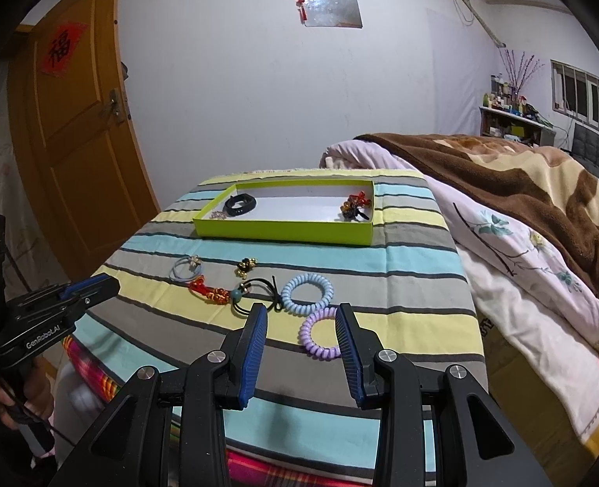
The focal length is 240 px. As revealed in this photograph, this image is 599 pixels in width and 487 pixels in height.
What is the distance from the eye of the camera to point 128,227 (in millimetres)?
1072

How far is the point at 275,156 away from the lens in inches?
55.71

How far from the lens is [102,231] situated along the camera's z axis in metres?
1.047

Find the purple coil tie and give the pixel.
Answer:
(321,334)

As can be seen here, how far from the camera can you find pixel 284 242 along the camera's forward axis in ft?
1.087

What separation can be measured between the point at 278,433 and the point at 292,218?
304 mm

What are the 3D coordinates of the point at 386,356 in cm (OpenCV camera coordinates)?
(3.1, 4.0, 7.4)

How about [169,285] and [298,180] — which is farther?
[298,180]

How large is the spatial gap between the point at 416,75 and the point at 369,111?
526 mm

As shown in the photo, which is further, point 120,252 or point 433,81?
point 433,81

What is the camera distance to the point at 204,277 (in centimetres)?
29.3

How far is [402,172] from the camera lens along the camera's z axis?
1.627 ft

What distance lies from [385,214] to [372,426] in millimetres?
293

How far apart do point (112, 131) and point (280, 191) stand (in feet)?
3.279

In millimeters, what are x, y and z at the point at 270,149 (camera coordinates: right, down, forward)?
(-178, -573, 1381)

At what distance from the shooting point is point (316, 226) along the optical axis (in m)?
0.303

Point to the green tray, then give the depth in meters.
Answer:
(286, 228), 0.317 meters

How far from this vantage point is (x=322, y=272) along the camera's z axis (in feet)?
0.895

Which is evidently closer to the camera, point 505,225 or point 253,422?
point 253,422
